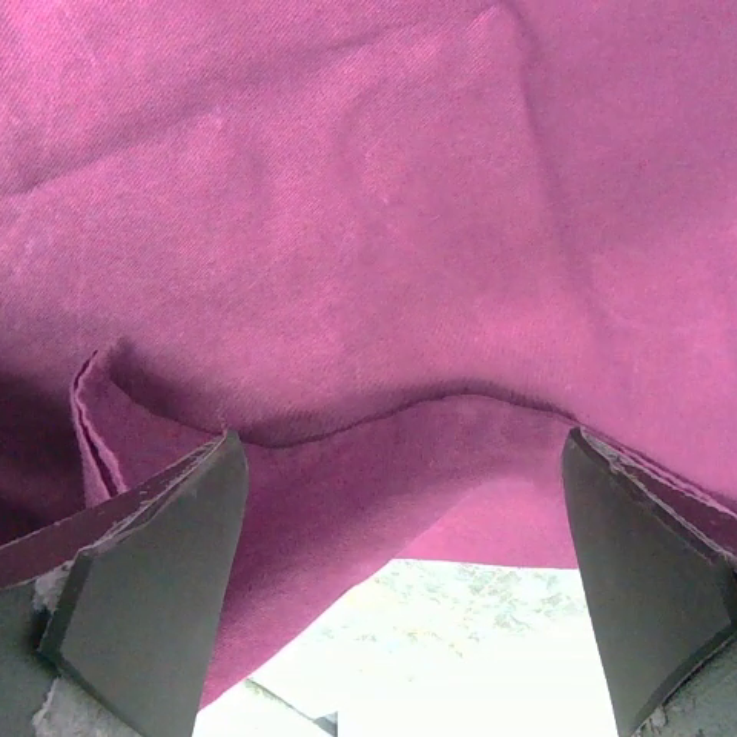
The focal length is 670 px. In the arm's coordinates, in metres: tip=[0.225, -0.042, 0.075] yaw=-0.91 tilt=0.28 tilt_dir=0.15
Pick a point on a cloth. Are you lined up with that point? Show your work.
Cloth: at (395, 234)
Going straight down, the gripper lands at: (372, 296)
Error right in the image ~ 0.007 m
Error up in the image ~ 0.021 m
Image right, in the arm's axes = (cos(yaw), sin(yaw)) = (cos(-0.91), sin(-0.91)) = (0.614, -0.790)
Image up, in the arm's axes = (-sin(yaw), cos(yaw)) = (0.790, 0.614)
Move = error right * image right + error up * image up = 0.007 * (0.614, -0.790) + 0.021 * (0.790, 0.614) = (0.021, 0.007) m
New position = tip + move = (0.225, -0.042) + (0.021, 0.007) = (0.246, -0.035) m
Length of the move = sqrt(0.021**2 + 0.007**2) = 0.022 m
Lined up (within 0.02 m)? 0.022 >= 0.02, so no
